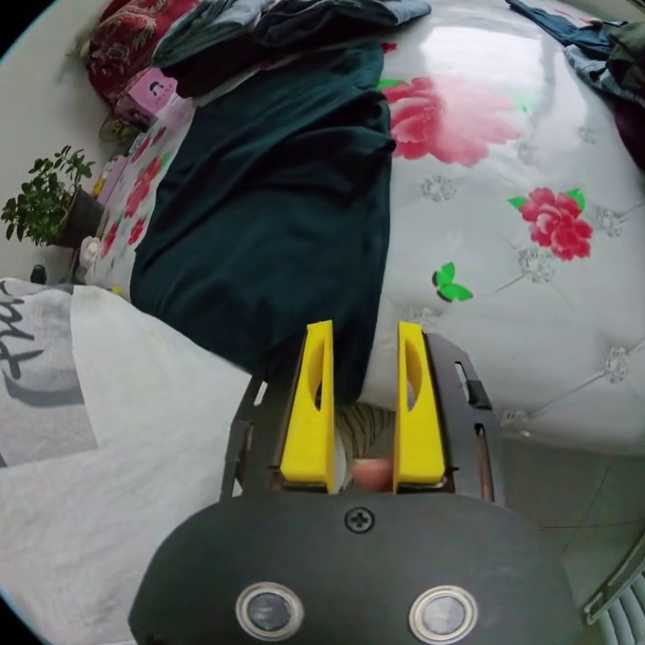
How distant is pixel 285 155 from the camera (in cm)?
34.4

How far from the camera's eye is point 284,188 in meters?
0.353

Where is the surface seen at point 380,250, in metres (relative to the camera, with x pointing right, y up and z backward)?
(0.065, 0.083, -0.270)

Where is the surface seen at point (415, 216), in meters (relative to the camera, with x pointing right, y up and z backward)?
(0.108, 0.129, -0.265)

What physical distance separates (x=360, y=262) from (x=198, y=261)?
298 millimetres

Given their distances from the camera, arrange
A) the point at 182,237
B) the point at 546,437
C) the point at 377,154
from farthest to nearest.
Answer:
1. the point at 182,237
2. the point at 377,154
3. the point at 546,437

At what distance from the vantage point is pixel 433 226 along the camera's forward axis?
0.253 metres

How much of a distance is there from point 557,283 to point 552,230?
65 mm

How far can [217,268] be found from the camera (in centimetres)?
38.1

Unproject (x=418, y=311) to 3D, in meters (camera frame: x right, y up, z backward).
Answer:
(0.099, 0.012, -0.242)

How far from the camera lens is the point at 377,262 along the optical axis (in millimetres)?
269

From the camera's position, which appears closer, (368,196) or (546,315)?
(546,315)

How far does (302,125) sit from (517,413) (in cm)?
49.3

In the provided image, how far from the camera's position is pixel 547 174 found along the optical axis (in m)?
0.193

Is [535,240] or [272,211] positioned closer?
[535,240]

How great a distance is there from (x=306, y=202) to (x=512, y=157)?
29.5cm

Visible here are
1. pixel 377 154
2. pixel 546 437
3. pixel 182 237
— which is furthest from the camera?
pixel 182 237

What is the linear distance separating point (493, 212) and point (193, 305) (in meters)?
0.459

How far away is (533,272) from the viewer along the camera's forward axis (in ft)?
0.641

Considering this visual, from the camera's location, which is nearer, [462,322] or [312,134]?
[462,322]

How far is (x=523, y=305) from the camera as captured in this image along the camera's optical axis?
7.75 inches

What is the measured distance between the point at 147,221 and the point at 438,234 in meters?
0.744

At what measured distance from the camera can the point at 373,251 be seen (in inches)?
10.81
